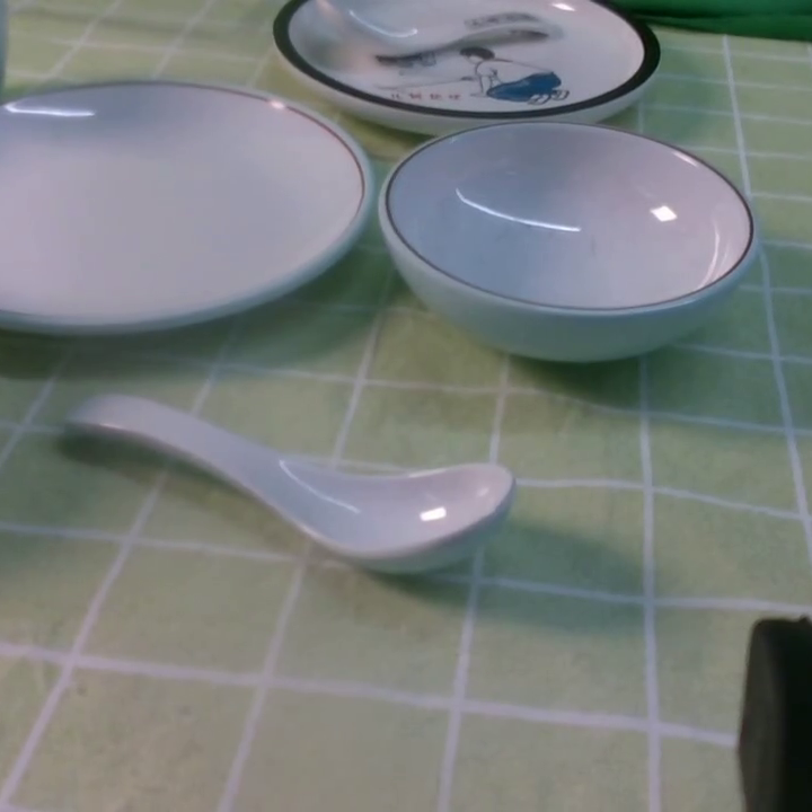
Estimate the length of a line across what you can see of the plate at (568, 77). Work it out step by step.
Real size ≈ 17.3 cm
Opposite edges: (289, 67), (656, 67)
Size in pixels = 656 - 289 = 367 px
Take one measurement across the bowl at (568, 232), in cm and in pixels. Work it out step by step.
Real size ≈ 12.3 cm
Opposite edges: (386, 241), (756, 241)
Size in pixels = 756 - 386 = 370 px
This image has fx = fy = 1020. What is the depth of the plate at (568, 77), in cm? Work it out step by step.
Depth = focal length · real size / size in pixels = 1020 · 17.3 / 367 = 48.1 cm
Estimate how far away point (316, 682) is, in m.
0.25
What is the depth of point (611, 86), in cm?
49.9
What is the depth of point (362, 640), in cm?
26.4
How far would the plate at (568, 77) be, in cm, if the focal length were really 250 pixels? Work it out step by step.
Depth = focal length · real size / size in pixels = 250 · 17.3 / 367 = 11.8 cm
